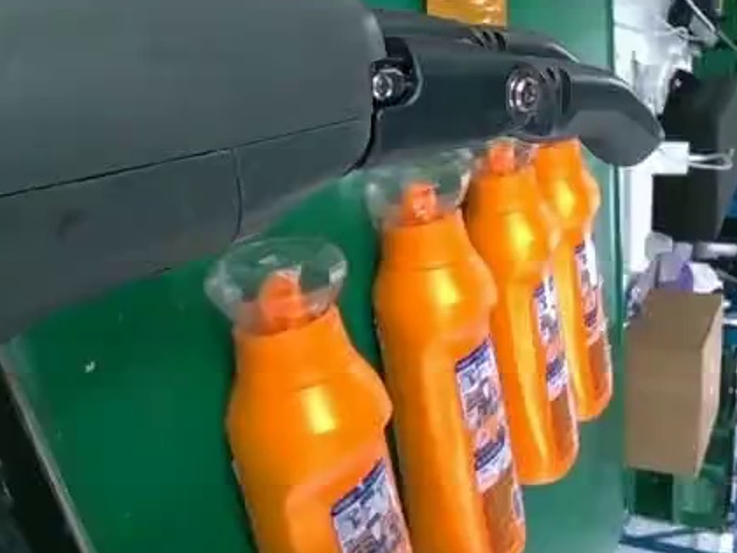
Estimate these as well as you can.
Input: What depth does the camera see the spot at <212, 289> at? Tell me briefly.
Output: The spot at <212, 289> appears at a camera distance of 34cm.
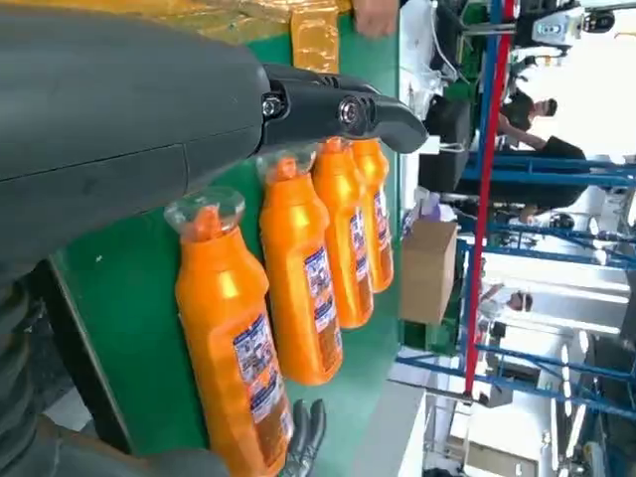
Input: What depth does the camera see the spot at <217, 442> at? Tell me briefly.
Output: The spot at <217, 442> appears at a camera distance of 39cm.
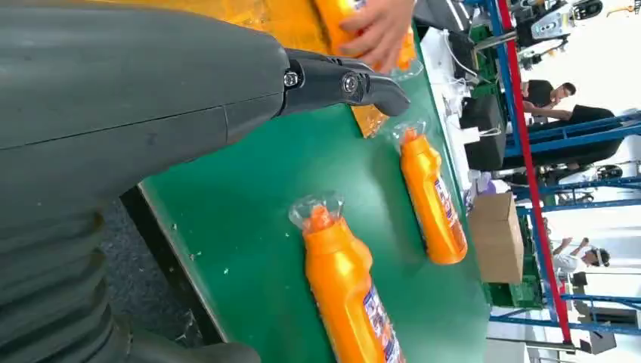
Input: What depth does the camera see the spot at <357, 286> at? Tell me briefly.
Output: The spot at <357, 286> appears at a camera distance of 33cm.
